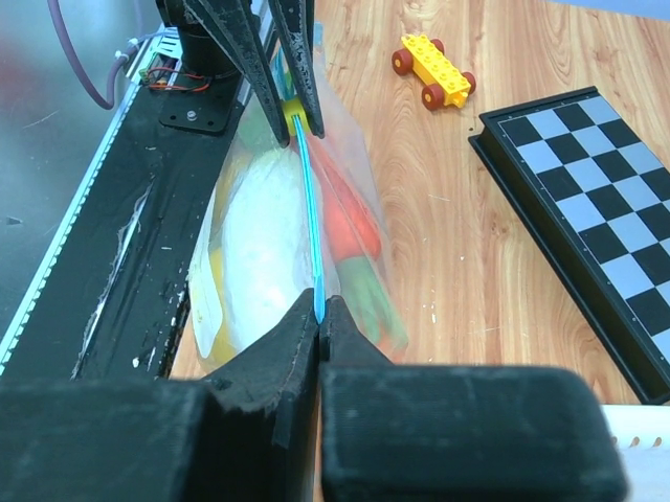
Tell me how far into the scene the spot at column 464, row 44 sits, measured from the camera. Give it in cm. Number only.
58.4
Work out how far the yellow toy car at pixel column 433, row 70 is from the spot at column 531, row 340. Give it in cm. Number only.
31.5
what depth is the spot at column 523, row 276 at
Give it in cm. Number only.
42.7
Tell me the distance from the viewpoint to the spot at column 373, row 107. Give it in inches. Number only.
20.4
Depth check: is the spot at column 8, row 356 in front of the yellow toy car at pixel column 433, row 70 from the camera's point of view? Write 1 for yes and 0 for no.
1
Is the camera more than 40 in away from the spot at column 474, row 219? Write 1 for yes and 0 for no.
0
